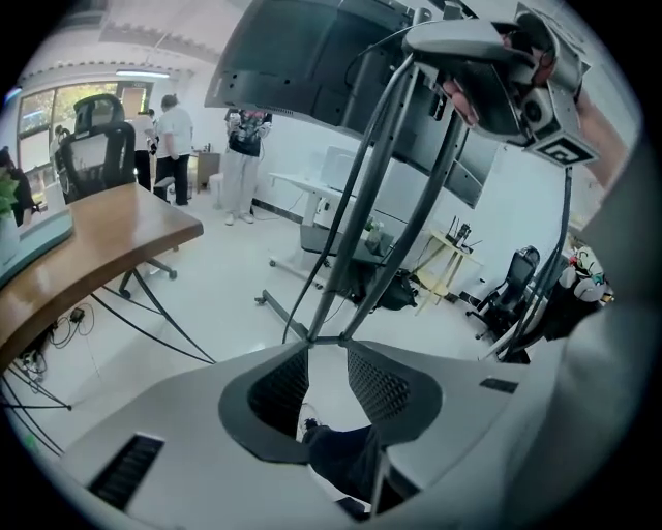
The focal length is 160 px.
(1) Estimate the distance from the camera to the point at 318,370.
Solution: 28.8 in
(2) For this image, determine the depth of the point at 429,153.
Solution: 16.0 in
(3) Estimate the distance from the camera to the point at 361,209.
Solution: 16.2 in
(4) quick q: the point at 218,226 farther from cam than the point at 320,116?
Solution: yes
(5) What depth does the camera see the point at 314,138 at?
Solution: 68.3 in
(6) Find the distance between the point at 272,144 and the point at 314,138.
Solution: 25.8 in
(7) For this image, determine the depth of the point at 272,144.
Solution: 74.2 in
